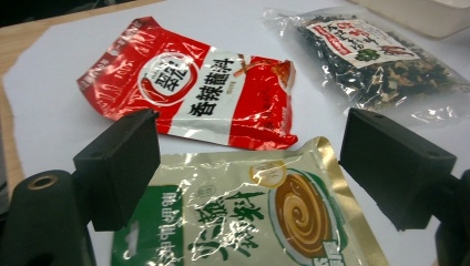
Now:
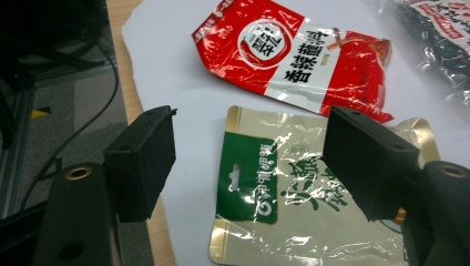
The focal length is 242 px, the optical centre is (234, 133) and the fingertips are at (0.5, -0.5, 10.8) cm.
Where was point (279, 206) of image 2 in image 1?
[186, 263]
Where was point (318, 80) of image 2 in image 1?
[223, 110]
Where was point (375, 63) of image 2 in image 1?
[277, 86]
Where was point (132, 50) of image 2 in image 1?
[15, 102]
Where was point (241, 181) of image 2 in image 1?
[140, 242]
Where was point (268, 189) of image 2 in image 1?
[173, 245]
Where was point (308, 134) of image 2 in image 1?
[215, 172]
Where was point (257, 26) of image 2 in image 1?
[160, 60]
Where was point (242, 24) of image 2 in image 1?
[142, 61]
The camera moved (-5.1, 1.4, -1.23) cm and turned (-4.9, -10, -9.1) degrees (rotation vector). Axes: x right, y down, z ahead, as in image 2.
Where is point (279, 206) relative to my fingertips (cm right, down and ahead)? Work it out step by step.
Match in image 1: (186, 263)
Lens distortion: small
Corrected for the turn = (186, 263) rotated by (4.9, 10, 9.1) degrees = (213, 229)
Parallax in x = 213 - 279 = -66 px
Pixels from centre = 213 - 234 = -21 px
Depth = (focal length * move right - pixels from centre * move ahead) / parallax = (242 * (-5.1) - (-21) * (-1.23)) / (-66) = (-1234.2 - 25.83) / (-66) = -1260.03 / (-66) = 19.1 cm
Right of the camera = (x - centre x) * depth / focal length = (279 - 234) * 19.1 / 242 = 3.6 cm
Down from the camera = (y - centre y) * depth / focal length = (206 - 133) * 19.1 / 242 = 5.8 cm
From the fingertips = (right, down, depth) - fingertips = (3.6, 5.8, 19.1) - (0.5, -0.5, 10.8) = (3.1, 6.3, 8.3) cm
If I closed now, would that point be between the fingertips? no
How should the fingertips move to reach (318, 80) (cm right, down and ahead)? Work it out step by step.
Match in image 1: (223, 110)
Lens distortion: small
Corrected for the turn = (223, 110) rotated by (4.9, 10, 9.1) degrees = (271, 91)
Parallax in x = 271 - 318 = -47 px
Pixels from centre = 271 - 234 = 37 px
Depth = (focal length * move right - pixels from centre * move ahead) / parallax = (242 * (-5.1) - 37 * (-1.23)) / (-47) = (-1234.2 - (-45.51)) / (-47) = -1188.69 / (-47) = 25.3 cm
Right of the camera = (x - centre x) * depth / focal length = (318 - 234) * 25.3 / 242 = 8.8 cm
Down from the camera = (y - centre y) * depth / focal length = (80 - 133) * 25.3 / 242 = -5.5 cm
From the fingertips = (right, down, depth) - fingertips = (8.8, -5.5, 25.3) - (0.5, -0.5, 10.8) = (8.3, -5.0, 14.5) cm
If I closed now, would that point be between the fingertips? no
